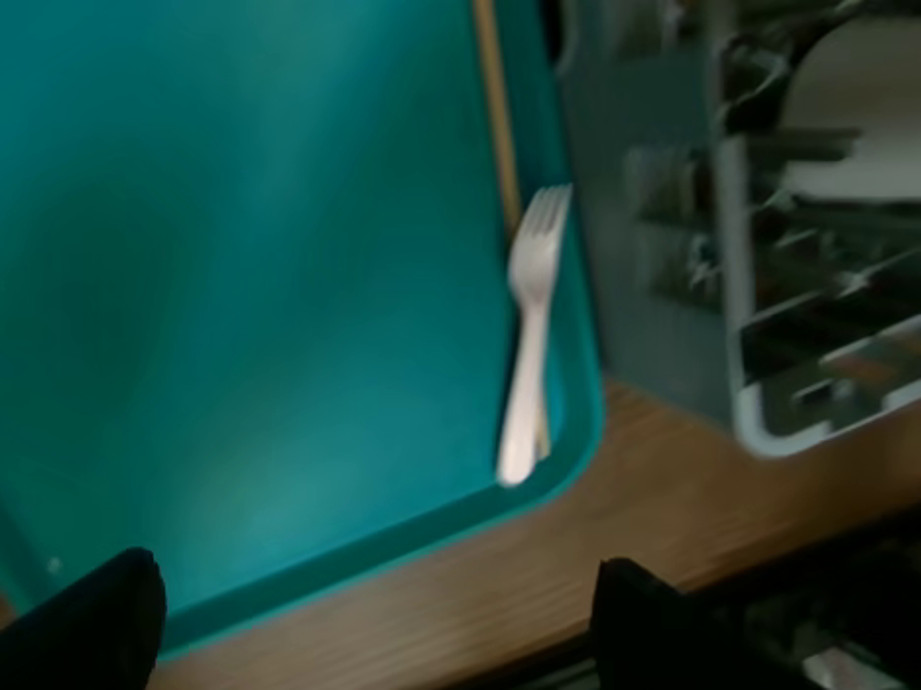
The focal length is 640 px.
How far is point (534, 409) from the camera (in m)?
0.333
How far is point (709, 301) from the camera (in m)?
0.241
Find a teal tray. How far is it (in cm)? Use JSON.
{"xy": [126, 209], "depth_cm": 26.1}
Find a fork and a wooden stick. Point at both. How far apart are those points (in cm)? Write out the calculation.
Fork: pixel (538, 242), depth ≈ 29.3 cm
Wooden stick: pixel (492, 57), depth ≈ 27.4 cm
Gap in the image plane ≈ 8.0 cm
Depth gap = 29.3 - 27.4 = 1.9 cm
Distance = √(gap in the image plane² + depth gap²) = √(8.0² + 1.9²) = 8.2 cm
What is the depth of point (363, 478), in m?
0.330
